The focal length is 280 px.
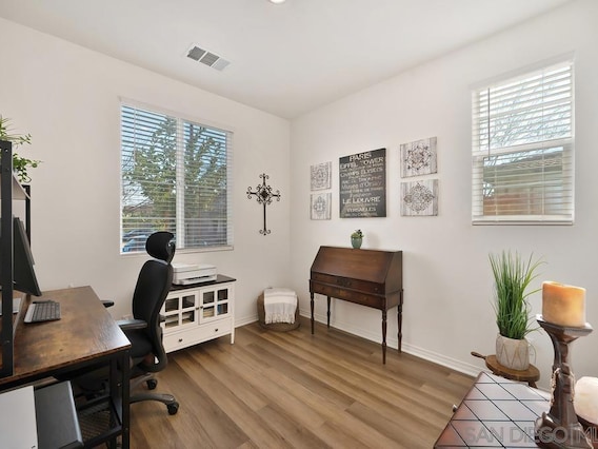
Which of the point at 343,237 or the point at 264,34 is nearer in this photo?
the point at 264,34

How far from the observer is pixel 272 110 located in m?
3.75

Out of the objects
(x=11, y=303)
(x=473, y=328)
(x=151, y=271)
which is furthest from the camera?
(x=473, y=328)

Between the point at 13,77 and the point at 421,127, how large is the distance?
11.4 ft

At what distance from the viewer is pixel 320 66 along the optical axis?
2743 mm

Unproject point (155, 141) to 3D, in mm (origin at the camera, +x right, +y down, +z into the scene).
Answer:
(-1503, -859, 2801)

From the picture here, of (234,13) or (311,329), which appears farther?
(311,329)

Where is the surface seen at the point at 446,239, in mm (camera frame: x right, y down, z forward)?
(1343, 140, 2610)

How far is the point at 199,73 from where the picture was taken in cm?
279

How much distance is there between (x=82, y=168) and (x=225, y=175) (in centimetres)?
147

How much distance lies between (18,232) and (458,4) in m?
2.96

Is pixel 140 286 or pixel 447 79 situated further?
pixel 447 79

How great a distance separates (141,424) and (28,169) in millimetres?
2094

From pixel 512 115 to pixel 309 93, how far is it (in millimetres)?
1992

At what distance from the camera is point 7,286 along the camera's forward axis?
0.87 m

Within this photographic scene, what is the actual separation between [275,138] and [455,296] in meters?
2.91

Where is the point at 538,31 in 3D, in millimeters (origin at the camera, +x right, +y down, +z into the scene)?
(1773, -1439, 2158)

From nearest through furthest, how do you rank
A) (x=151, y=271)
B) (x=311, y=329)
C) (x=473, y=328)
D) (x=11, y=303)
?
(x=11, y=303)
(x=151, y=271)
(x=473, y=328)
(x=311, y=329)

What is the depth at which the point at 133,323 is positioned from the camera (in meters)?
1.70

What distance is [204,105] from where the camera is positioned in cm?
317

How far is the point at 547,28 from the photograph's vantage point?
6.96ft

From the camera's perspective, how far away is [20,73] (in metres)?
2.05

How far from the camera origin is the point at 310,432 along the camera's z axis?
1734mm
